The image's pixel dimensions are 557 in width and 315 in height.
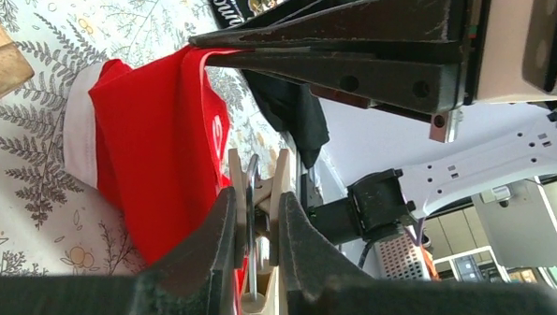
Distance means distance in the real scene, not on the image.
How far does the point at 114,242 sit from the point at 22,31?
145 mm

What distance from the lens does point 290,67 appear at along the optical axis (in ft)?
0.630

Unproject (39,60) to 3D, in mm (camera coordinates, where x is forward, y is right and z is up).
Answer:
(247, -152, 62)

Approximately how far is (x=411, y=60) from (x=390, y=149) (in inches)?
29.88

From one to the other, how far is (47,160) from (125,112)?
61 mm

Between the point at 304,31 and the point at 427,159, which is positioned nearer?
the point at 304,31

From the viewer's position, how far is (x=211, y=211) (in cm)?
11.9

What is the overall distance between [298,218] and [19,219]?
0.531ft

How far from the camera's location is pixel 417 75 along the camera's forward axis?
0.565 ft

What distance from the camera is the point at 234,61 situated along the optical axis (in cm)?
19.4

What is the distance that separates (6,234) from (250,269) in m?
0.136

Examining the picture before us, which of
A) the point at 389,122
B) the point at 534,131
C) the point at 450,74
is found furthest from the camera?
the point at 389,122

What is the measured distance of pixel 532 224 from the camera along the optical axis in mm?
1102

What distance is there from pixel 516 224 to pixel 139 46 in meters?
1.140

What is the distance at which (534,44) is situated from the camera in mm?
150

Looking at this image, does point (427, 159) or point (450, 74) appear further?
point (427, 159)

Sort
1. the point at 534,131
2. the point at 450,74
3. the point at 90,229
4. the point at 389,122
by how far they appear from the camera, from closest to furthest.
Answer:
the point at 450,74
the point at 90,229
the point at 534,131
the point at 389,122

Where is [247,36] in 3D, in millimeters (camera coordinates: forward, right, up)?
(190, -15, 58)

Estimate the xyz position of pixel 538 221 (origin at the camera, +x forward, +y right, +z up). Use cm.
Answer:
(108.5, 68.8, -16.8)

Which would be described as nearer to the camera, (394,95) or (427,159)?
(394,95)

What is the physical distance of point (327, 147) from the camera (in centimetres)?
91.1

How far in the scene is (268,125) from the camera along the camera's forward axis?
0.617 meters

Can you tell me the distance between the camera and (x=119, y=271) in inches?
9.70
